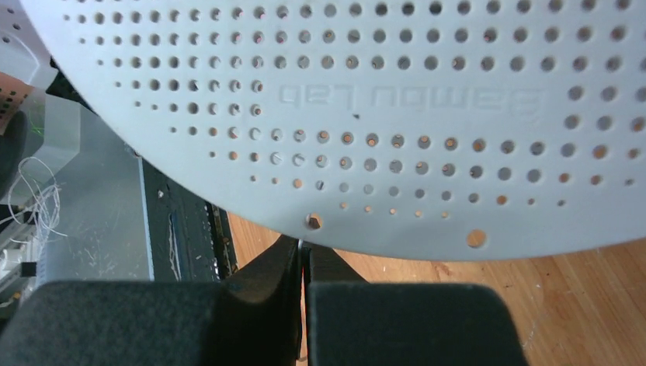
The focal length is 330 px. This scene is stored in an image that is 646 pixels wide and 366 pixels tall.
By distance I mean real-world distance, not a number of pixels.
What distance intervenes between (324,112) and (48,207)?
2.708ft

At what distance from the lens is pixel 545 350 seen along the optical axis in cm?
21.1

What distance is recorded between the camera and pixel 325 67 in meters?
0.060

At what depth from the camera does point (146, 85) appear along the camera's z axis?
0.220 feet

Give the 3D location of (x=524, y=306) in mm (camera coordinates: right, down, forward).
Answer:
(133, 82, 221)

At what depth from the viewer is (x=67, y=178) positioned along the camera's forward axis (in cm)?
65.0

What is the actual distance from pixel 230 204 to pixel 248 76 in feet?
0.083

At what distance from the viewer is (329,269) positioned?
0.087 metres

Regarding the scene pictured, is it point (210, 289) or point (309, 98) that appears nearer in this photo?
point (210, 289)

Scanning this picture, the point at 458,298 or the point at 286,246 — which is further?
the point at 286,246

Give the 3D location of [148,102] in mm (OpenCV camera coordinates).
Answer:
(-36, -16, 68)

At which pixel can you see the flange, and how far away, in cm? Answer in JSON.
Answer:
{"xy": [382, 113], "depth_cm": 5.8}

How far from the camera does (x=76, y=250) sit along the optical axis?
57.8 centimetres

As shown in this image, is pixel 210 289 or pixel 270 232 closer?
pixel 210 289

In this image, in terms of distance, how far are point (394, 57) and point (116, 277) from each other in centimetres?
56.5

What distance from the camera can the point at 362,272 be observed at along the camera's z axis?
0.287m

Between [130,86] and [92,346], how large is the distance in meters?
0.055

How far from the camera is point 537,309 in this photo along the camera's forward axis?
0.217m
